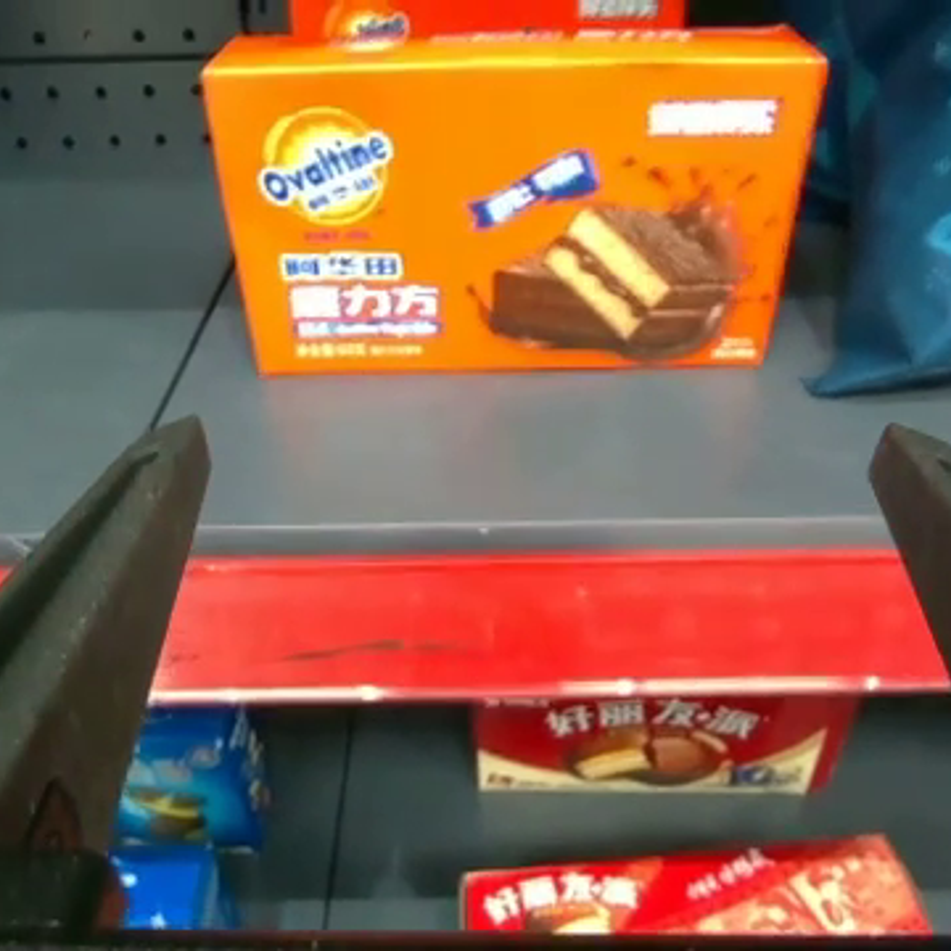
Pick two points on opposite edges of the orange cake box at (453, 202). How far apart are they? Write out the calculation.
True size ≈ 17.6 cm
Endpoints: (225, 206), (795, 197)
Apparent size = √((795 − 225)² + (206 − 197)²) = 570 px
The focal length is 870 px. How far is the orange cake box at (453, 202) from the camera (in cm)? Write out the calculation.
Distance = focal length × true size ÷ apparent size = 870 × 17.6 ÷ 570 = 26.9 cm
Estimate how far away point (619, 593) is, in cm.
23.6
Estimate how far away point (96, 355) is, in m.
0.31
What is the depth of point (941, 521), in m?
0.10
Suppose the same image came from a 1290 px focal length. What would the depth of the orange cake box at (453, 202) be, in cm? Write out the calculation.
Distance = focal length × true size ÷ apparent size = 1290 × 17.6 ÷ 570 = 39.8 cm
